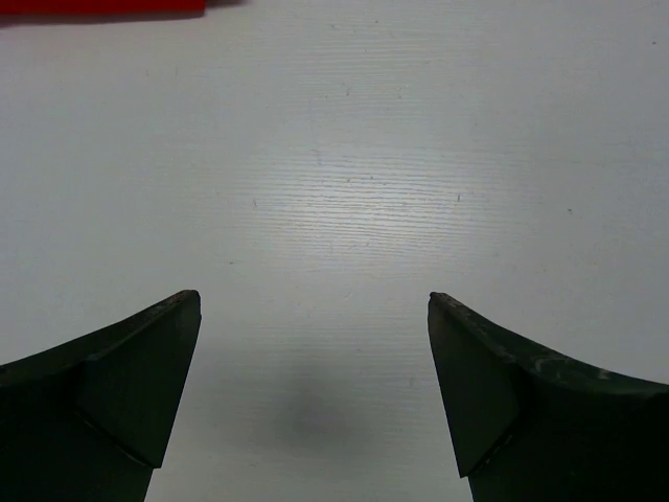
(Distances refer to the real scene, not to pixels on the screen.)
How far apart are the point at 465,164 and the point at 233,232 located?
19.7 centimetres

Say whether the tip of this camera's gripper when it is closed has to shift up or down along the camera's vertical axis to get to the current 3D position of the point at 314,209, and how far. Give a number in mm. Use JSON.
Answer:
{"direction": "up", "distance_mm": 53}

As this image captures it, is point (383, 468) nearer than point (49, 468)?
No

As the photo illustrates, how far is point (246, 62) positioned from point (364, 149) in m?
0.124

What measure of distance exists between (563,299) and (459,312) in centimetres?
25.5

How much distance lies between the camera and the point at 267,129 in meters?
0.339

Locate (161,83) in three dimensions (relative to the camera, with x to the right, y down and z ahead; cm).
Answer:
(-14.0, -14.5, 34.4)

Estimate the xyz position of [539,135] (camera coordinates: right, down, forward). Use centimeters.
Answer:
(17.4, -9.8, 33.2)

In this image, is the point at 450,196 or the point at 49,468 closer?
the point at 49,468

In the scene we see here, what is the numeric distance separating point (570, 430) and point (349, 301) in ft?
0.879

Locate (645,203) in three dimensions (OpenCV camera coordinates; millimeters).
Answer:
(257, -42, 327)

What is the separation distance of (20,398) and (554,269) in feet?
1.144

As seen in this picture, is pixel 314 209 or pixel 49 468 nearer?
pixel 49 468

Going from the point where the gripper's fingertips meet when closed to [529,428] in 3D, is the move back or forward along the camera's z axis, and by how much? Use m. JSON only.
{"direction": "back", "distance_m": 0.075}

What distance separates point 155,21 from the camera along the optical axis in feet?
1.140

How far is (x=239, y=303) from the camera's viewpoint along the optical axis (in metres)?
0.331

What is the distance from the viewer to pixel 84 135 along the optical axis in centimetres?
34.3

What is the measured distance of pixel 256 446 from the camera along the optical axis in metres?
0.324

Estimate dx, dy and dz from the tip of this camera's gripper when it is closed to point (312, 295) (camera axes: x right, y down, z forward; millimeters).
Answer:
(-6, 16, 180)

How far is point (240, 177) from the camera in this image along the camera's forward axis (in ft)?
1.106

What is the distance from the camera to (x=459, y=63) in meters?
0.338

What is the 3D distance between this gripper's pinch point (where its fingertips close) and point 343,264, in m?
0.182

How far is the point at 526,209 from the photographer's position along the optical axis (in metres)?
0.329

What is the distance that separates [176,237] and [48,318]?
0.410ft

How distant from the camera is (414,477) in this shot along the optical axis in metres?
0.319
